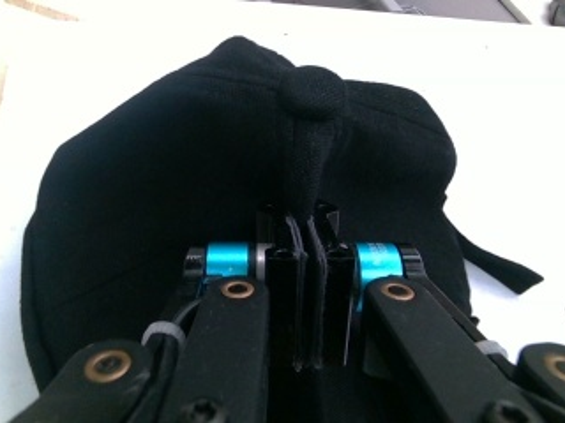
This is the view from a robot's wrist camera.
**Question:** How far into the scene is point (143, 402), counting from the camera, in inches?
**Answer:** Roughly 2.0 in.

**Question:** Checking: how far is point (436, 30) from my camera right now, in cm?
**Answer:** Roughly 38.4 cm.

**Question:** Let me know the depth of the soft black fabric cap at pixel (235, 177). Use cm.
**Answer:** Roughly 11.4 cm.

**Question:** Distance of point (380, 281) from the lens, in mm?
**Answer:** Roughly 80 mm.

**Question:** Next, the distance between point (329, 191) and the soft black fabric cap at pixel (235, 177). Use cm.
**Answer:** Roughly 3.8 cm.

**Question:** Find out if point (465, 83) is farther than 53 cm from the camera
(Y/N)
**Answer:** N.

